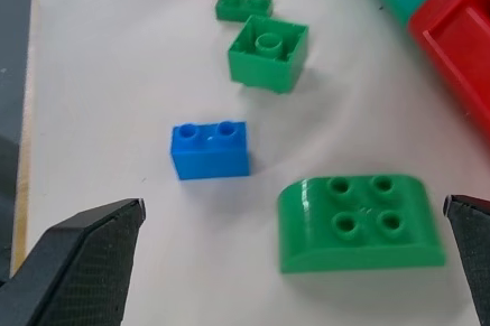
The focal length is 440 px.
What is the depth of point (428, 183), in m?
0.188
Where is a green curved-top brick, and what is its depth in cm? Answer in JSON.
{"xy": [361, 222], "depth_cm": 16.2}
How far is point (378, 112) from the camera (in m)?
0.217
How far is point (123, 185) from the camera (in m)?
0.197
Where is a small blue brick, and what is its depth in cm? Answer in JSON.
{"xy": [212, 149], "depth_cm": 18.5}
